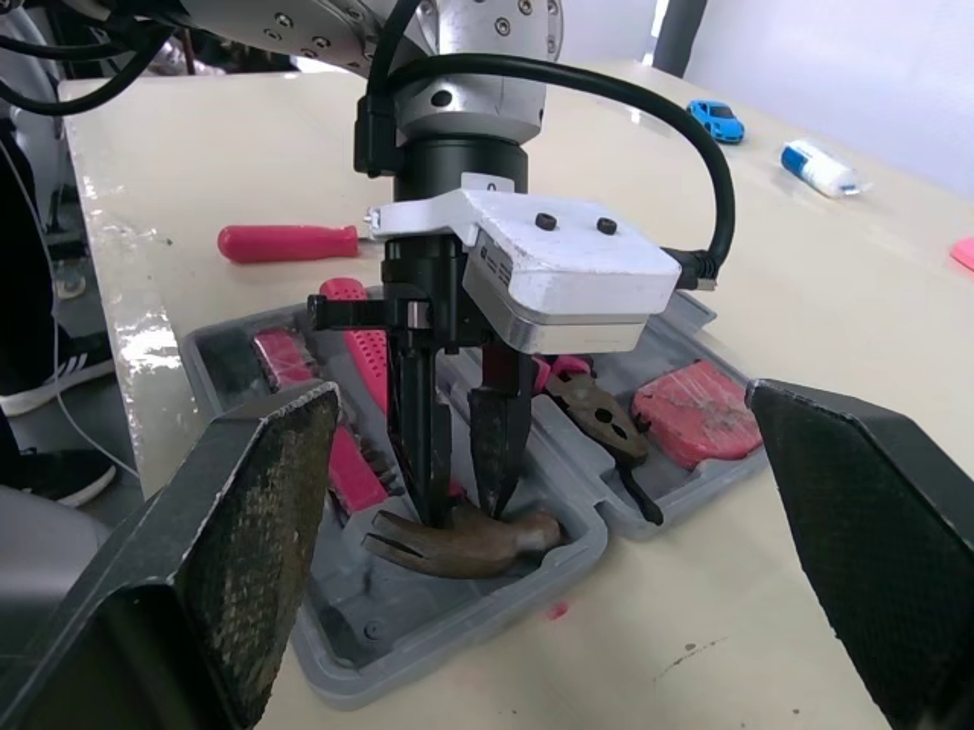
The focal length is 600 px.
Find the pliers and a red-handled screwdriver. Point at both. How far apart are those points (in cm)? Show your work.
Pliers: pixel (588, 412), depth ≈ 28.0 cm
Red-handled screwdriver: pixel (288, 239), depth ≈ 38.3 cm
Difference in the image plane ≈ 20.4 cm
Depth difference = 38.3 − 28.0 = 10.3 cm
Total distance = √(difference in the image plane² + depth difference²) = √(20.4² + 10.3²) = 22.9 cm
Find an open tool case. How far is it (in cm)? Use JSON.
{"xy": [350, 647], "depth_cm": 19.2}
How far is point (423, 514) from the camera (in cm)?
21.8
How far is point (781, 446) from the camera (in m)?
0.093
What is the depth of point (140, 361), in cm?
30.0
